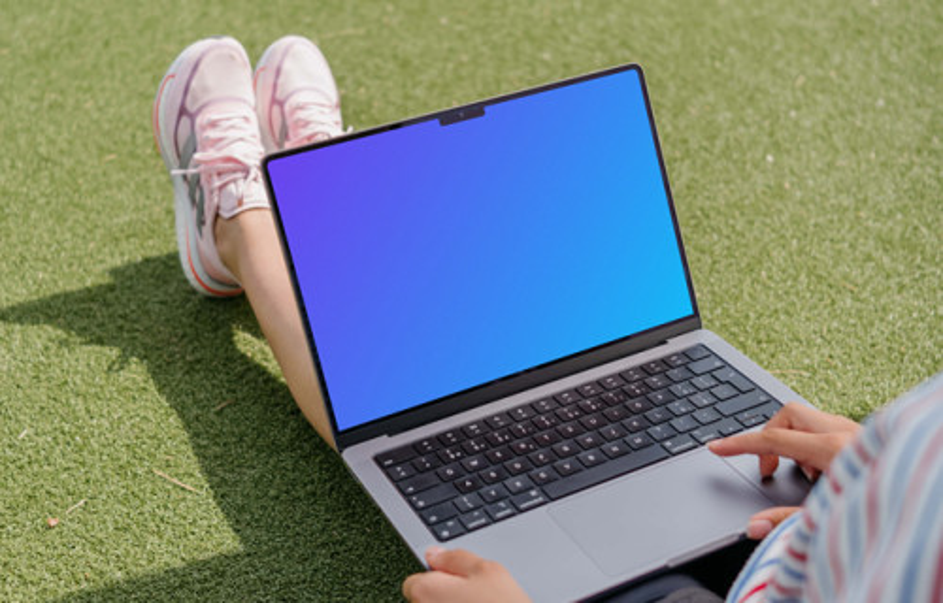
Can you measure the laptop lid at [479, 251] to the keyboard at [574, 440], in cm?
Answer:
16.1
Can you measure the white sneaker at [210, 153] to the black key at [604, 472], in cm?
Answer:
54.8
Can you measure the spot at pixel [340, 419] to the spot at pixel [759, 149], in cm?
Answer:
75.7
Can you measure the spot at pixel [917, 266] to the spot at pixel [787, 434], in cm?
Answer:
51.9
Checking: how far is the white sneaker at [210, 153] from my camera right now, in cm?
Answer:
148.3
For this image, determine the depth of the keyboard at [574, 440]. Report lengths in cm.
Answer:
116.8
